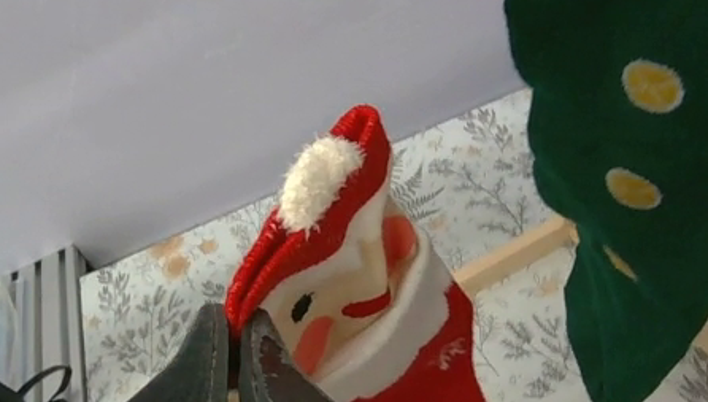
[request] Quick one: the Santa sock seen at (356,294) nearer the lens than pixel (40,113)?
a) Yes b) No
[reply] a
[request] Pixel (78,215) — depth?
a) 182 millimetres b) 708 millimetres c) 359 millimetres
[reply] b
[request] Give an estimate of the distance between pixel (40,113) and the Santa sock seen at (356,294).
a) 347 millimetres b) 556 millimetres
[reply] b
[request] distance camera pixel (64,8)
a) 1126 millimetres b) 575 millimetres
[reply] b
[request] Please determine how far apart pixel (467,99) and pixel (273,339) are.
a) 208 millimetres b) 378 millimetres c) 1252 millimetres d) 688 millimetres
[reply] d
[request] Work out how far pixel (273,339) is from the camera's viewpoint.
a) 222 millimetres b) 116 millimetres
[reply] b
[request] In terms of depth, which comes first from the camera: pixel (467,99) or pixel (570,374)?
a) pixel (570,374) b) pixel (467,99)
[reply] a
